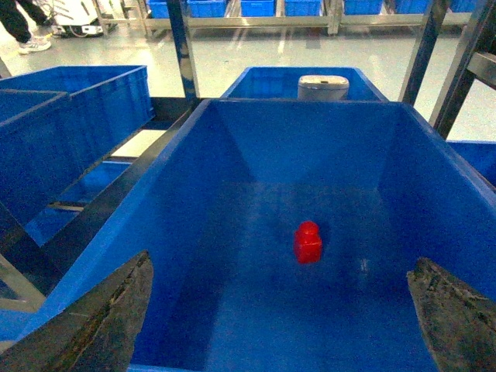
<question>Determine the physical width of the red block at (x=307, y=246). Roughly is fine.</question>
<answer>About 4 cm.</answer>
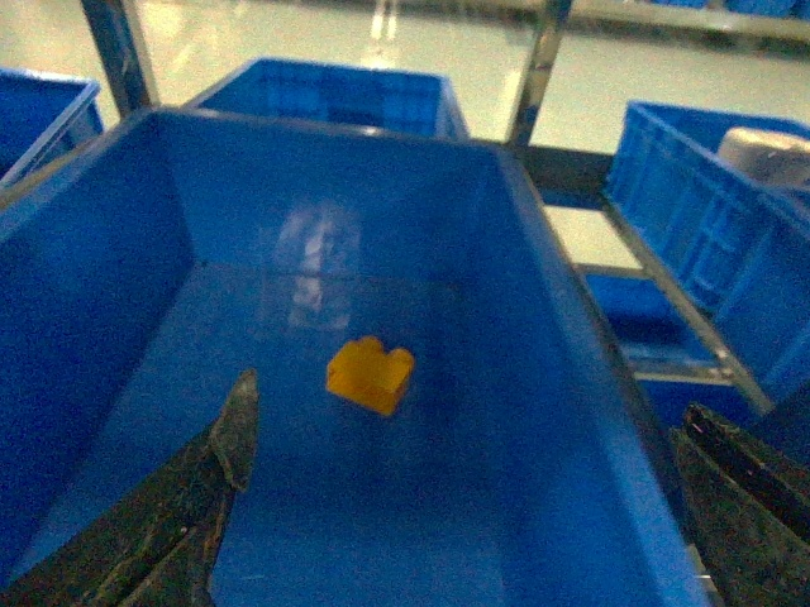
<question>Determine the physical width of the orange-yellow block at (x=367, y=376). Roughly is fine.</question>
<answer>About 7 cm.</answer>
